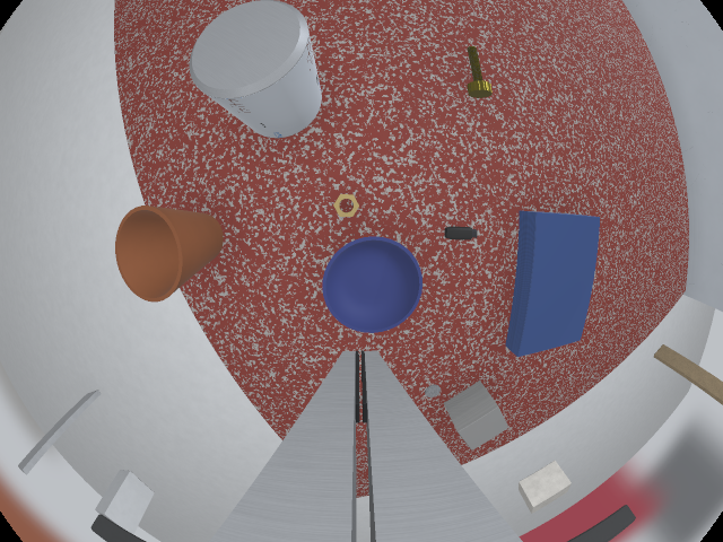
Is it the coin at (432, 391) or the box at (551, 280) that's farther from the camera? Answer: the coin
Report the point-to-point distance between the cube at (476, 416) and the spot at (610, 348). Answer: 12.2 in
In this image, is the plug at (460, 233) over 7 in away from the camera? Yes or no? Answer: yes
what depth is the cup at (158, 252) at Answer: 7.5 in
